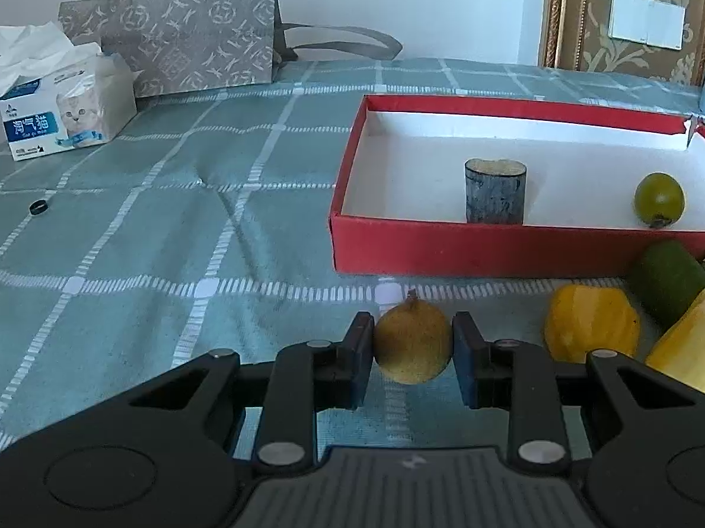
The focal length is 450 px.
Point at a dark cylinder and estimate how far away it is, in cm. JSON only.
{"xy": [495, 191], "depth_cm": 23.7}
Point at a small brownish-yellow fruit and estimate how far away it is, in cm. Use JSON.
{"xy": [412, 344], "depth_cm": 13.3}
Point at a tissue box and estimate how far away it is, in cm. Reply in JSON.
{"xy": [64, 107], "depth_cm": 31.1}
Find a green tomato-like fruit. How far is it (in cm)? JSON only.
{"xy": [659, 200], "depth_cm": 25.1}
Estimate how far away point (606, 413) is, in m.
0.076
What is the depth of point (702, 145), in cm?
35.1
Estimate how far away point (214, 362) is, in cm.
8.9
